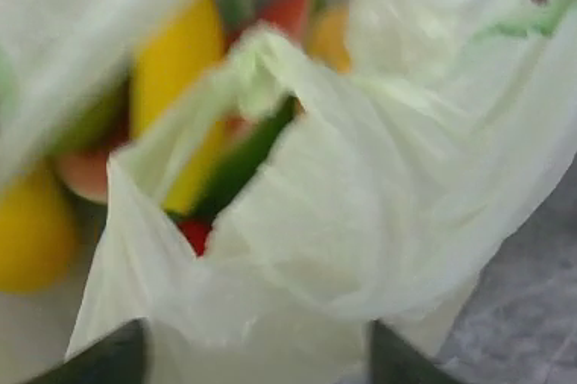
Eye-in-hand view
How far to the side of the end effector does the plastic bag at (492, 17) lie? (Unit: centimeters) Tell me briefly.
Roughly 5.7 centimeters right.
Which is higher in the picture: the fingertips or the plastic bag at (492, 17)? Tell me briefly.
The plastic bag at (492, 17) is higher in the picture.
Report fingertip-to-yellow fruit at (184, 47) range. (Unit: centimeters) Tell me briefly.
Looks like 12.7 centimeters.
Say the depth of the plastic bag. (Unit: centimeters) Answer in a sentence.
It's about 14.4 centimeters away.
